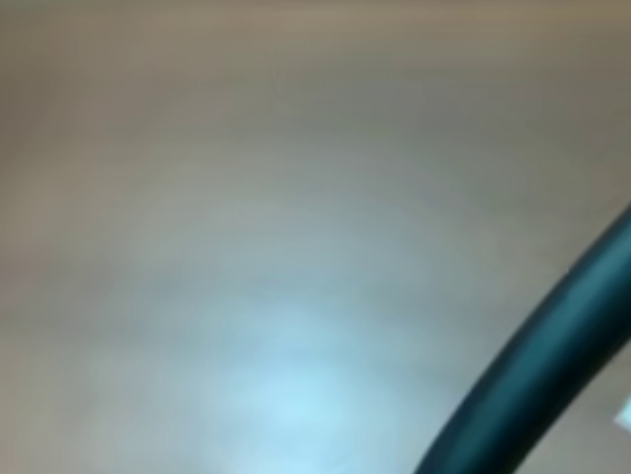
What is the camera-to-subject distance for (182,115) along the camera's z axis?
58.5 cm

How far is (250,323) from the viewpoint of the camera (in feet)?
1.601

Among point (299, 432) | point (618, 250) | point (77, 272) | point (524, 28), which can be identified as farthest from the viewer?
point (77, 272)

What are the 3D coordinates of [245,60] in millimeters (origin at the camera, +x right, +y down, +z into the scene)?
(-44, -115, 579)

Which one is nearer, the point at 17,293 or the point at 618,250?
the point at 618,250

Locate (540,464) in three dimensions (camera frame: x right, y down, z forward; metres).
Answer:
(0.100, 0.101, 0.383)

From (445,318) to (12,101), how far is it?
405 millimetres

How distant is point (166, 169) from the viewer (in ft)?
1.872

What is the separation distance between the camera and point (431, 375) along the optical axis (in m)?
0.425

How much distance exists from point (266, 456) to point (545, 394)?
40.0cm

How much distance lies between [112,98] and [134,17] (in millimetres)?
70

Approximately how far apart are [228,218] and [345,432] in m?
0.158

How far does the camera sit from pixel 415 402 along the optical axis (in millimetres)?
423

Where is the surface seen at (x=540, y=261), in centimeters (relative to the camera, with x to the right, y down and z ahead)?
(11.1, 1.2, 42.3)

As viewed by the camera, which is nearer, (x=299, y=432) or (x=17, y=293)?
(x=299, y=432)

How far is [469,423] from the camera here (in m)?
0.067

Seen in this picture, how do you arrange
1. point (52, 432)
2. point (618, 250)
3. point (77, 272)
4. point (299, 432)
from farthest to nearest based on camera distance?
point (77, 272), point (52, 432), point (299, 432), point (618, 250)

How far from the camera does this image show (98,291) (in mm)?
552

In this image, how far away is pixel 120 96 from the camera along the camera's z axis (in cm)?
62.2

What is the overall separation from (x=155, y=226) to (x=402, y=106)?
0.558 ft

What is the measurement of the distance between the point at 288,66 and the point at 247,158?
67mm

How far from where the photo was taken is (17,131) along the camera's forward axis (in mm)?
659
